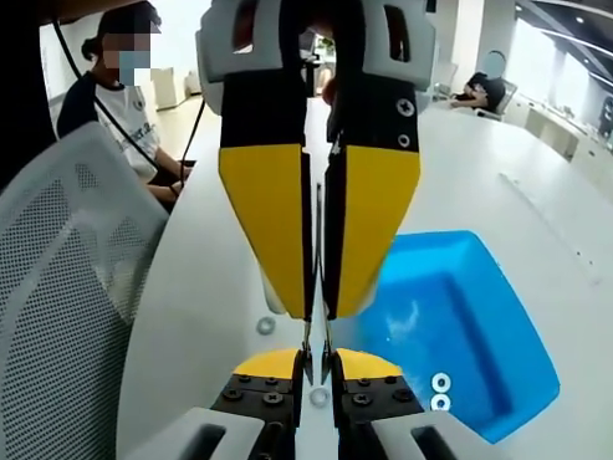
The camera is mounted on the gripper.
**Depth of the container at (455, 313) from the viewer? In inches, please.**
About 7.8 inches.

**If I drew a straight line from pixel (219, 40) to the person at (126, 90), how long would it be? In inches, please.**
roughly 34.8 inches

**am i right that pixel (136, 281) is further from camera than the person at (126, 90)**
no

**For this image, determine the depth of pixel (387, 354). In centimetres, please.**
It's about 17.5 centimetres away.

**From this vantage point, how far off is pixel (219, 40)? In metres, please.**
The camera is 0.059 metres from pixel (219, 40).

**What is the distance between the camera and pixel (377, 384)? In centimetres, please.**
Pixel (377, 384) sits about 7.4 centimetres away.

